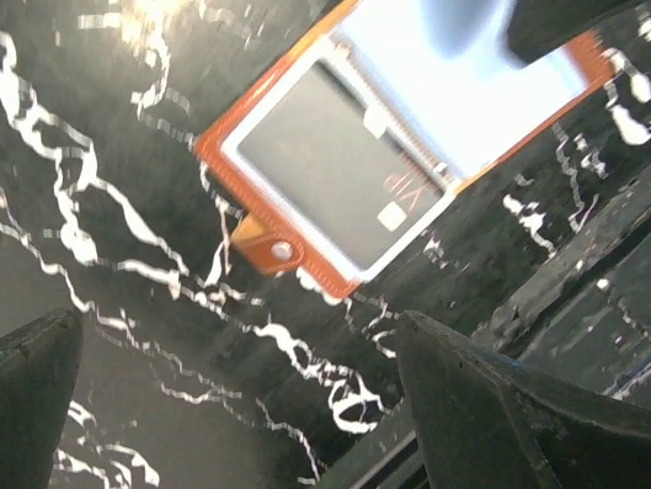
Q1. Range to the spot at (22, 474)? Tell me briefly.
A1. About 10.1 cm from the camera.

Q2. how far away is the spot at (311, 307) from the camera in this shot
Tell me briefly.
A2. Somewhere near 27.0 cm.

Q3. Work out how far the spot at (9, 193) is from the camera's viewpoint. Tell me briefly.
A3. Maybe 21.8 cm.

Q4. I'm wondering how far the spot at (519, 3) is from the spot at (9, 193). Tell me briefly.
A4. 21.2 cm

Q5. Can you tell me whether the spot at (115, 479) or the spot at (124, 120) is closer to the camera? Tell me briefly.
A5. The spot at (124, 120).

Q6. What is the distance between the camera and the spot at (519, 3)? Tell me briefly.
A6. Maybe 18.3 cm.

